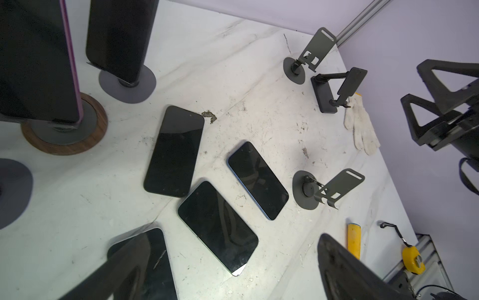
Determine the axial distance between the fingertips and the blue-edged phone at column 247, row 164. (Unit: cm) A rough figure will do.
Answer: 23 cm from the fingertips.
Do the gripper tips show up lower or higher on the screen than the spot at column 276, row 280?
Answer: The gripper tips are higher in the shot.
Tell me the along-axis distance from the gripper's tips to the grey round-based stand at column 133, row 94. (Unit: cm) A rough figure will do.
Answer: 25 cm ahead.
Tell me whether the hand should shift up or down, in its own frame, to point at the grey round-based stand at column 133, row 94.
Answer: You'd move up.
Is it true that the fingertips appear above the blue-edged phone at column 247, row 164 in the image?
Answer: No.
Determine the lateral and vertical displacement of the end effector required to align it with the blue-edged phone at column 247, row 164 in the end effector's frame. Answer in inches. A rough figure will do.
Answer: The gripper should go 1 in right and 4 in down.
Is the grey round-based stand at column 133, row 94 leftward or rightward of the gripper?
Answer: For the grey round-based stand at column 133, row 94, it's left.
